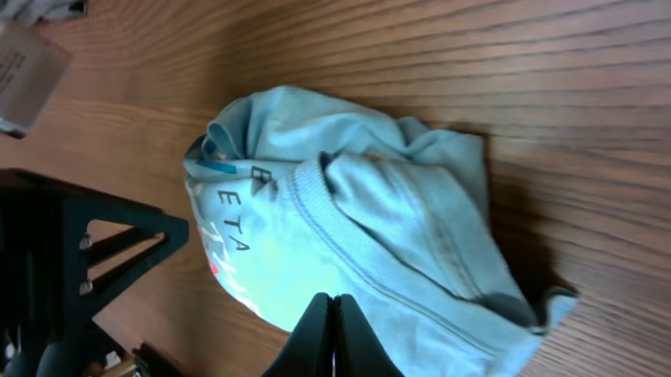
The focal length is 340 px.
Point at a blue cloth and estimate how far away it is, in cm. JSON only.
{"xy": [339, 193], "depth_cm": 14.4}
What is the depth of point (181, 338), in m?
0.441
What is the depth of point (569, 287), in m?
0.169
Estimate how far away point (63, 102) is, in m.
0.483
